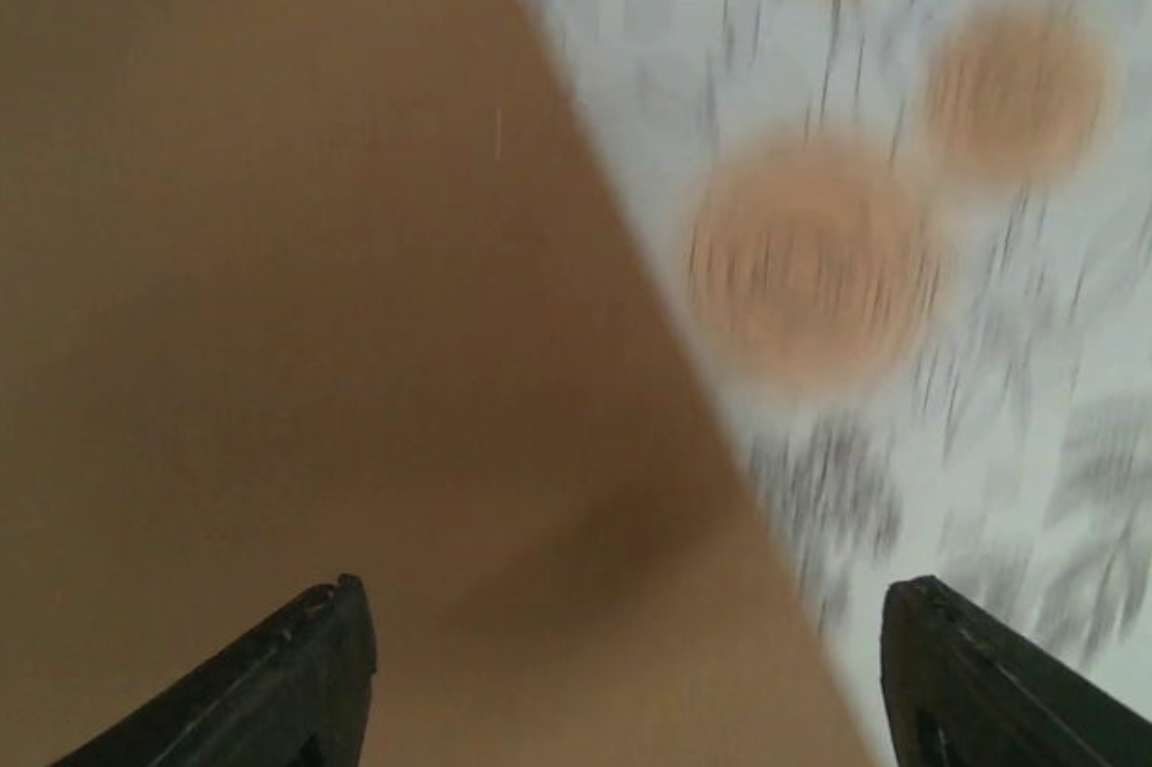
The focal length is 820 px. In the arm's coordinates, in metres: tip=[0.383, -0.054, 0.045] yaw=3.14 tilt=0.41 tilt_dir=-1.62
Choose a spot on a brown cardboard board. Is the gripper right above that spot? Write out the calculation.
Brown cardboard board: at (245, 346)
Where the gripper would land: (622, 540)
Gap right in the picture ≈ -0.059 m
Gap up in the picture ≈ 0.032 m
Picture right, in the arm's axes = (cos(yaw), sin(yaw)) = (cos(3.14), sin(3.14)) = (-1.000, 0.002)
Picture up, in the arm's axes = (-sin(yaw), cos(yaw)) = (-0.002, -1.000)
Move = gap right · picture right + gap up · picture up = -0.059 · (-1.000, 0.002) + 0.032 · (-0.002, -1.000) = (0.059, -0.032) m
Goal = tip + move = (0.383, -0.054) + (0.059, -0.032) = (0.442, -0.086) m
Distance to move = √(0.059² + (-0.032)²) = 0.067 m
Lined up (within 0.02 m)? 0.067 ≥ 0.02, so no
